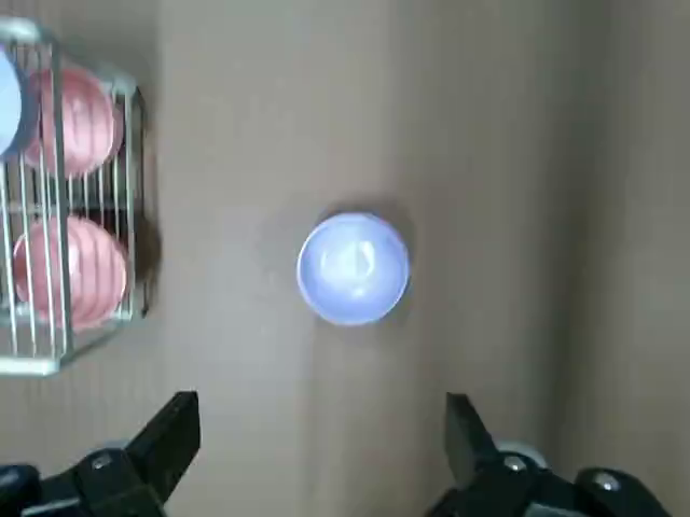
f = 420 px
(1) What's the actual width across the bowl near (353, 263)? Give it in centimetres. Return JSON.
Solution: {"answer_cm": 14.3}
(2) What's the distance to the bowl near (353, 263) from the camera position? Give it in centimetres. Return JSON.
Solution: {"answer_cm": 54.7}
